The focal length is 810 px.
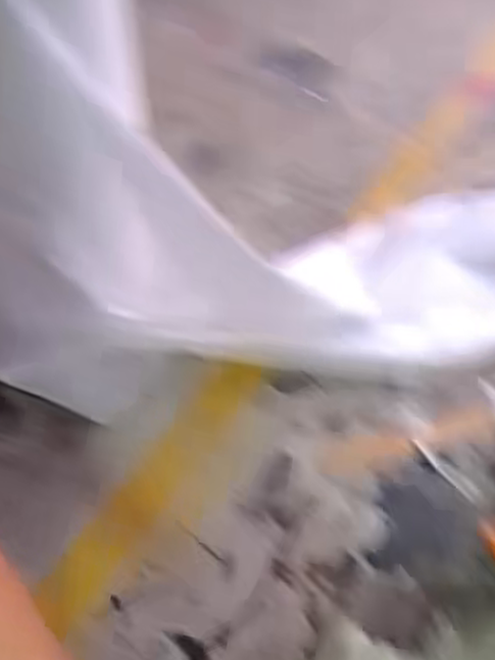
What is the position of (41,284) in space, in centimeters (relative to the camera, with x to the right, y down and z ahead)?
(-44.8, -10.0, 178.2)

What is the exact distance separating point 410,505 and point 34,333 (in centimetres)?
87.1

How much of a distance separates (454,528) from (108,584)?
2.162ft

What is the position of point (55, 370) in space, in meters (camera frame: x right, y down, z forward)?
(-0.410, 0.087, 1.754)

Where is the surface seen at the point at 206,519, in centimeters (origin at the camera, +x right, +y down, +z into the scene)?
(-7.9, 36.9, 158.4)

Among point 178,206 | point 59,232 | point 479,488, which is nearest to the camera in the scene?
point 178,206

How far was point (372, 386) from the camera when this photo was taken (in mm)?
1772

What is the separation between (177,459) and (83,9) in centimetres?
87.3

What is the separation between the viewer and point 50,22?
1237 mm

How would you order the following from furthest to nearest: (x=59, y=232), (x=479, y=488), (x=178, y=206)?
(x=479, y=488)
(x=59, y=232)
(x=178, y=206)

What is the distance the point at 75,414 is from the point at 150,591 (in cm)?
41.4

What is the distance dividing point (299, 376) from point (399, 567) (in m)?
0.48

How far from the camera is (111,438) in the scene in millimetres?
1727

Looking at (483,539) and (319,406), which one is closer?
(483,539)

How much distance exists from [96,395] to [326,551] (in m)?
0.59

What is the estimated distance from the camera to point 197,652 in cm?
145.2

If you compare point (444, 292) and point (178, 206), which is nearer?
point (178, 206)

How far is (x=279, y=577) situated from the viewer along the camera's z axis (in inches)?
58.59

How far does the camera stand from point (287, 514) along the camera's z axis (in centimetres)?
157.9

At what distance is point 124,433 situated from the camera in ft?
5.70

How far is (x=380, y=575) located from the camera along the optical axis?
4.984ft

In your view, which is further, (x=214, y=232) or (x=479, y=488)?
(x=479, y=488)

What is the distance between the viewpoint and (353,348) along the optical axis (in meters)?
1.75
